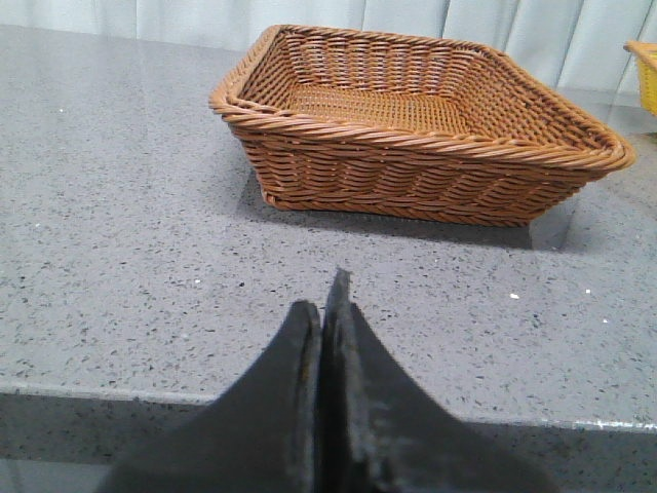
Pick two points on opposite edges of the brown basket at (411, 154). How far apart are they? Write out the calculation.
Actual span ≈ 23.3 cm
Edge pixels: (214, 111), (628, 143)
Span in the image = √((628 - 214)² + (143 - 111)²) = 415 px
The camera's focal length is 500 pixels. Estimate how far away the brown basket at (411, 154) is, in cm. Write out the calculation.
Distance from the camera = focal length × actual span / span in the image = 500 × 23.3 / 415 = 28.1 cm
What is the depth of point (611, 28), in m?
0.720
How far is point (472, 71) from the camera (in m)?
0.536
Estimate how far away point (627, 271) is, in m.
0.293
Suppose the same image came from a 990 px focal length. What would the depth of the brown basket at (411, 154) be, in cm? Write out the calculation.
Distance from the camera = focal length × actual span / span in the image = 990 × 23.3 / 415 = 55.6 cm
